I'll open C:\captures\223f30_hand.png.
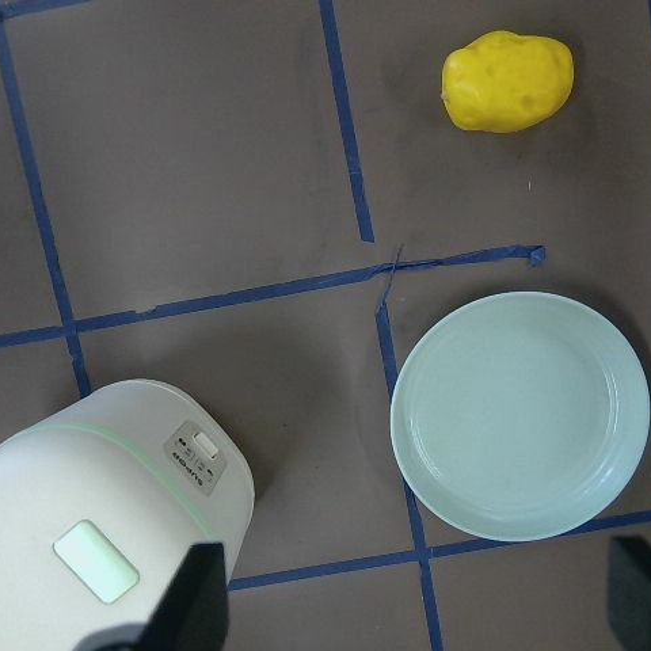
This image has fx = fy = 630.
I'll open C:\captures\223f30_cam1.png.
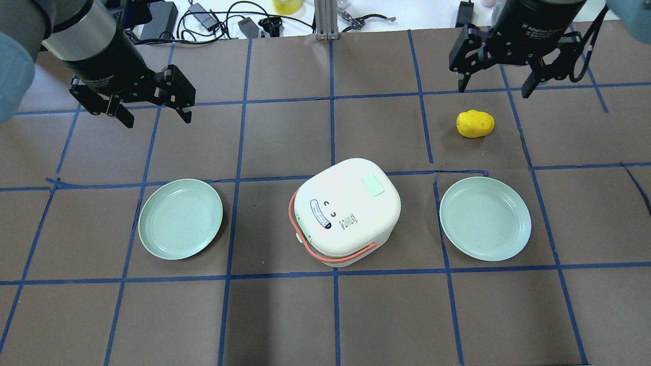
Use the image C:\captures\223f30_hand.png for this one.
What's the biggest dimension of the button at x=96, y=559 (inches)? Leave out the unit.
1.7
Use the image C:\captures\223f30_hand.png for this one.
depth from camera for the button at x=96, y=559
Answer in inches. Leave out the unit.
12.9
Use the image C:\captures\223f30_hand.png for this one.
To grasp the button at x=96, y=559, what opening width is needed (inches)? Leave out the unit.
1.0
